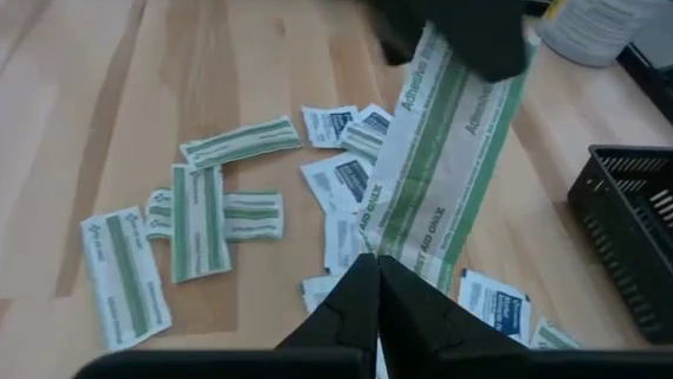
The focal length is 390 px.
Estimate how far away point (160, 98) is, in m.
0.309
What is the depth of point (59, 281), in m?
0.218
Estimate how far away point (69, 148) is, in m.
0.268
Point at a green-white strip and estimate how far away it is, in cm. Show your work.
Position in the image: (272, 136)
Edge pixels: (185, 155), (296, 130)
Size in pixels = √((296 - 185)² + (155 - 130)²) = 114 px
True size ≈ 8.7 cm
Depth = focal length × true size / size in pixels = 390 × 8.7 / 114 = 29.8 cm
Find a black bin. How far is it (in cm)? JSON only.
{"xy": [642, 194], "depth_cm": 34.7}
